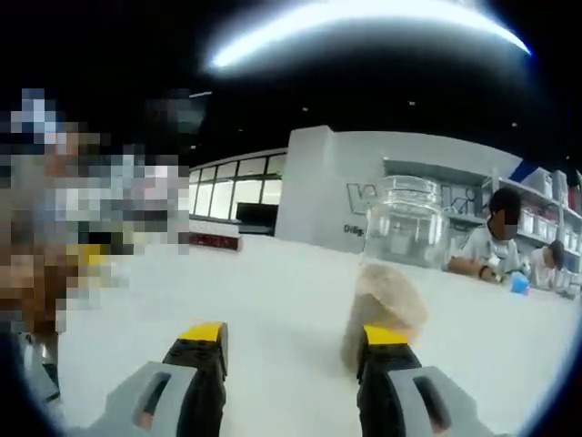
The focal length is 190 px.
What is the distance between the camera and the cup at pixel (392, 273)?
About 122 mm
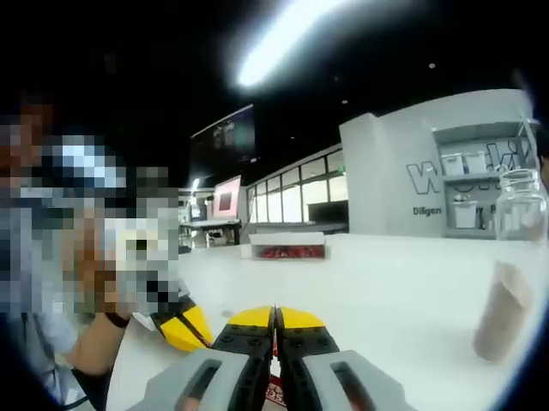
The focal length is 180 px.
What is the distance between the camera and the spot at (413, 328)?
About 141 mm
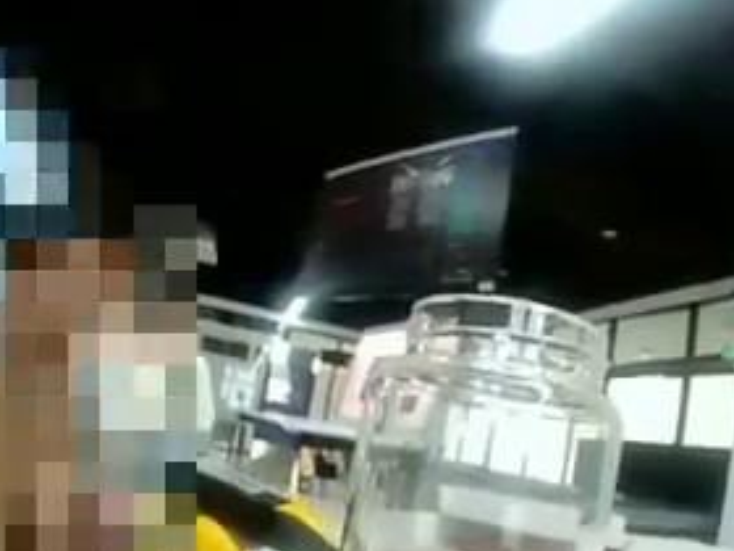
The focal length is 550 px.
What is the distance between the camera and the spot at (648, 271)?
About 3940 mm
